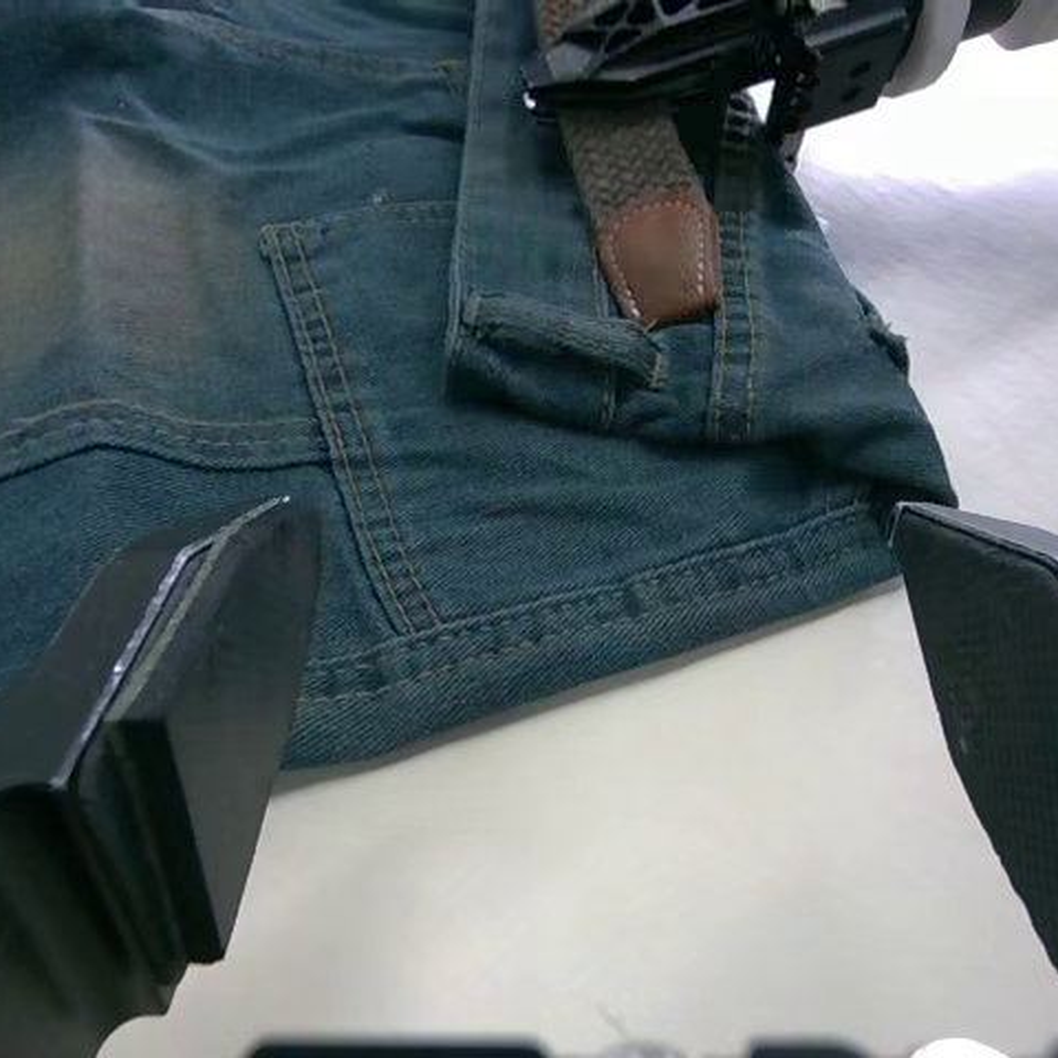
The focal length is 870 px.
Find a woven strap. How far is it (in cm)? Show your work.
Pixel: (642, 192)
Opposite edges: (594, 225), (702, 193)
Span in the image = sqrt((702 - 594)**2 + (225 - 193)**2) = 113 px
Physical span ~ 3.1 cm
Distance = focal length * physical span / span in the image = 870 * 3.1 / 113 = 23.9 cm
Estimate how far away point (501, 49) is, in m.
0.294
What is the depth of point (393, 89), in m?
0.284
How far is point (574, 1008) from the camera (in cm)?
13.2
